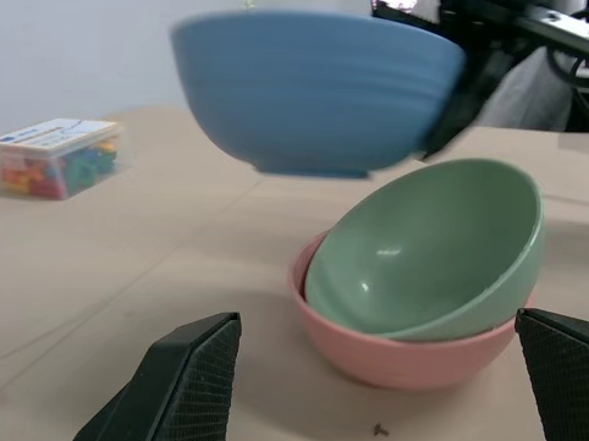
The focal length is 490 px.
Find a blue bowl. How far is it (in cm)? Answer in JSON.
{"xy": [301, 93], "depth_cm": 19.9}
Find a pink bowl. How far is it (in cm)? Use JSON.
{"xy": [376, 362], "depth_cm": 23.0}
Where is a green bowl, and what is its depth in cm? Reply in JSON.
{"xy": [434, 259], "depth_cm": 30.1}
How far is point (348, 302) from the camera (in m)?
0.292
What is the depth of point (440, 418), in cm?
24.6
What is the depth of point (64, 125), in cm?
56.8
